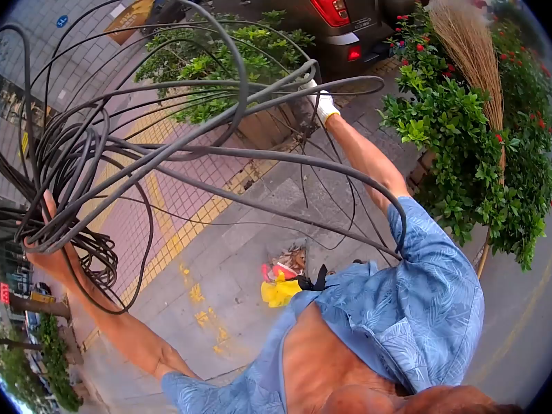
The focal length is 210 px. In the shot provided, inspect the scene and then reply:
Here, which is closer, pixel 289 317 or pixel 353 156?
pixel 289 317

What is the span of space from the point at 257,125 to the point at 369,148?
1.526 meters

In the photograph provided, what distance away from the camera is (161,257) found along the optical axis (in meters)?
2.107

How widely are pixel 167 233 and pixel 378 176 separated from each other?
2.297 m

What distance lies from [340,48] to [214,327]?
258.3cm

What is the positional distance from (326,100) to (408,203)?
1.148 ft

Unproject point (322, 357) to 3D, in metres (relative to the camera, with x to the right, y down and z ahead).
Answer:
(0.059, 0.187, 0.212)

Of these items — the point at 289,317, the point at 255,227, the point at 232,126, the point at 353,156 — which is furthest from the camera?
the point at 255,227

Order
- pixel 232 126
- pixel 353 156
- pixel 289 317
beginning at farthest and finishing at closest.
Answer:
pixel 353 156
pixel 289 317
pixel 232 126

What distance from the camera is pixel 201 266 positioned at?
74.13 inches

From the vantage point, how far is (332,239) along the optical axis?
1.581 m

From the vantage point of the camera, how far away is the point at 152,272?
6.951ft

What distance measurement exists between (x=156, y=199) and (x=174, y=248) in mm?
714

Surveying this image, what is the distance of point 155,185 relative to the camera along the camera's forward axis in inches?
97.38

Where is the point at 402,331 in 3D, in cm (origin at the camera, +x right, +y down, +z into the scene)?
(12.5, 12.1, 15.4)

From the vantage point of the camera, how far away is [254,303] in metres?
1.642

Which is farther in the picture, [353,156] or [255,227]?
[255,227]

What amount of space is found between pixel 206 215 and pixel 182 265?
0.586 meters

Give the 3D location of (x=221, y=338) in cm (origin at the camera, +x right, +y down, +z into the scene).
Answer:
(-50.3, 122.7, 166.3)

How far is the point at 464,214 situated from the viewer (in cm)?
57.0

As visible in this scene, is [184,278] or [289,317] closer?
[289,317]

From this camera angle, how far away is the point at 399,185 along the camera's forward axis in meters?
0.351

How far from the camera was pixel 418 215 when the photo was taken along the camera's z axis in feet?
0.897
